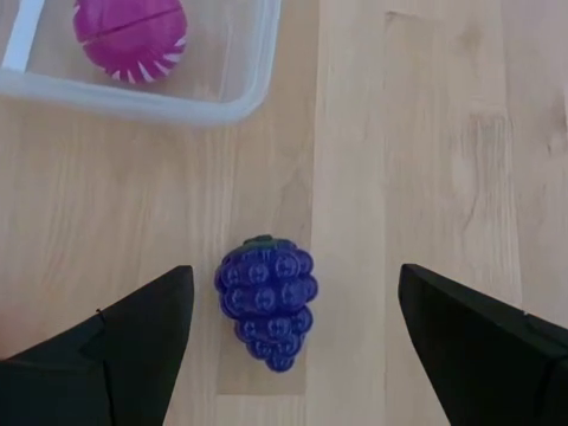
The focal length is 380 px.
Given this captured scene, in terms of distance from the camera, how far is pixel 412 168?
0.249 meters

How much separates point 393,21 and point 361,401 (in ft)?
0.800

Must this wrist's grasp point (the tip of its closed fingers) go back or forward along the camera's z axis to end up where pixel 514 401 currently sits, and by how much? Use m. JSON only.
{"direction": "back", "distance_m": 0.043}

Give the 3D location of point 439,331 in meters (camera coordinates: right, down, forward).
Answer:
(0.034, 0.027, 0.087)

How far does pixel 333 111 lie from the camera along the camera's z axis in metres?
0.243

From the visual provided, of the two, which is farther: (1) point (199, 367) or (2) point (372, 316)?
(2) point (372, 316)

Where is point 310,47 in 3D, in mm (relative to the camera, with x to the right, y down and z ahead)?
(17, -106, 248)

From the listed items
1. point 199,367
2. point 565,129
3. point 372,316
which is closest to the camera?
point 199,367

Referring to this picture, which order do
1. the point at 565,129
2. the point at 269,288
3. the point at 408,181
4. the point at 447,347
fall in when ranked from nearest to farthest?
1. the point at 447,347
2. the point at 269,288
3. the point at 408,181
4. the point at 565,129

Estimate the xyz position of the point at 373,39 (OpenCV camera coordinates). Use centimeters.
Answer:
(5.9, -11.6, 26.1)

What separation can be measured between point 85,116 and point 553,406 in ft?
0.737

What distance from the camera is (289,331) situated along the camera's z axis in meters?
0.170

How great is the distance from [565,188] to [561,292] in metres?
0.072

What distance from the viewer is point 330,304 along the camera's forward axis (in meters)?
0.219

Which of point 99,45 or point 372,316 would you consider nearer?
point 99,45

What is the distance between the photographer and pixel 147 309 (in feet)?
0.244

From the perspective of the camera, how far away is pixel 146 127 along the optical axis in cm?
21.2

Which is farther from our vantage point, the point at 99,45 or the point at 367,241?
the point at 367,241

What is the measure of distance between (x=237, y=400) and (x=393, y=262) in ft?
0.388

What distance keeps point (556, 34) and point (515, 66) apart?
0.051 metres

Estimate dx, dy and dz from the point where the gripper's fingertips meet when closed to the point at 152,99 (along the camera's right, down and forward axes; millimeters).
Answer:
(-61, -69, 55)

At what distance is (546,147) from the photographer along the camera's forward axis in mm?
278

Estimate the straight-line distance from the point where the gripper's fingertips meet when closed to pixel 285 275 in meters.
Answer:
0.061

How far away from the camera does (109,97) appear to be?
16.0 centimetres

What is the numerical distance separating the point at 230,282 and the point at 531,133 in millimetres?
240

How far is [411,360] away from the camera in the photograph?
224 mm

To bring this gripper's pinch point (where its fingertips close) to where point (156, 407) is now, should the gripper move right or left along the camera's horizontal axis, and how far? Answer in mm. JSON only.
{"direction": "left", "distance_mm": 30}
